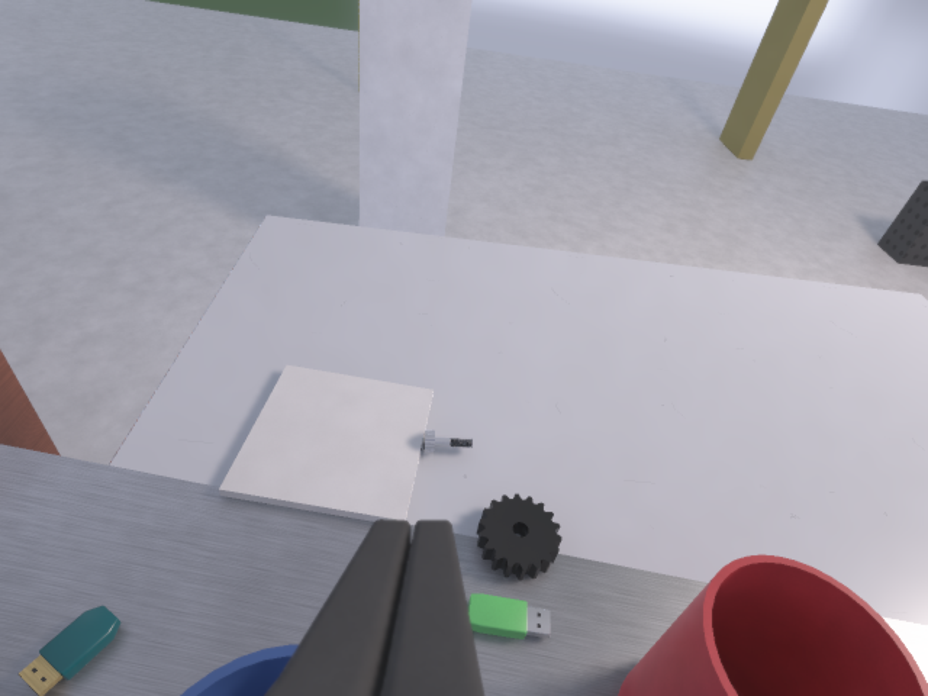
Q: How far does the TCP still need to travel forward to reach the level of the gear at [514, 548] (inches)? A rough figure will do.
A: 6 in
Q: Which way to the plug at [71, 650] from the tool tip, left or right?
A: left
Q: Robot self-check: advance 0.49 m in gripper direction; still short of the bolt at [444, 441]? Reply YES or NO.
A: NO
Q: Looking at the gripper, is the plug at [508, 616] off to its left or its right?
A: right
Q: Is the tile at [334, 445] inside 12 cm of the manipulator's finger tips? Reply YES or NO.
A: NO
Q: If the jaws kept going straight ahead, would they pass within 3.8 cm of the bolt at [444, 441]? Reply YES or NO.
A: NO
